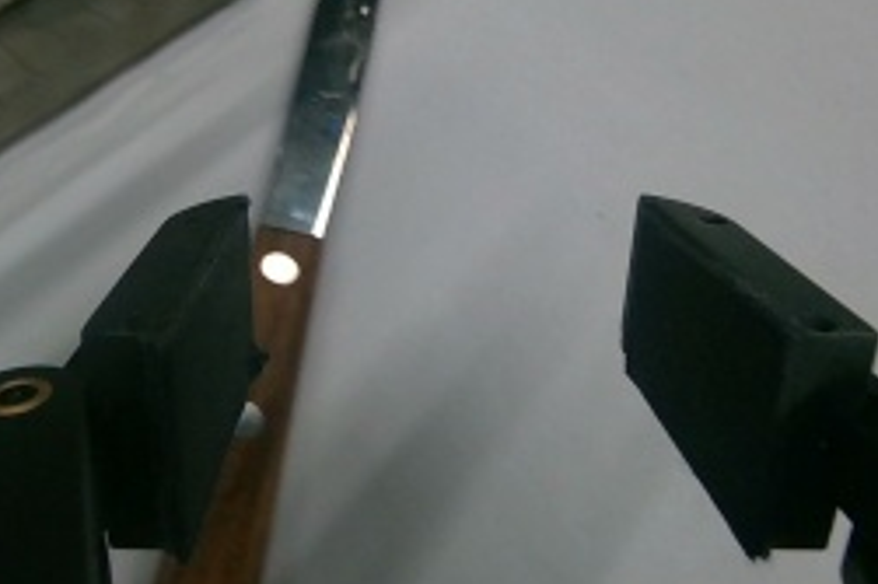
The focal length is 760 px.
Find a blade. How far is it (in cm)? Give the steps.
Position in the image: (327, 99)
Endpoints: (305, 62), (363, 77)
Span in pixels = √((363 − 305)² + (77 − 62)²) = 60 px
Physical span ≈ 1.4 cm
Distance from the camera = focal length × physical span / span in pixels = 760 × 1.4 / 60 = 17.7 cm
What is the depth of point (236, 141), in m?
0.165
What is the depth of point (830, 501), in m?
0.070
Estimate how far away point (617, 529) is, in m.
0.130
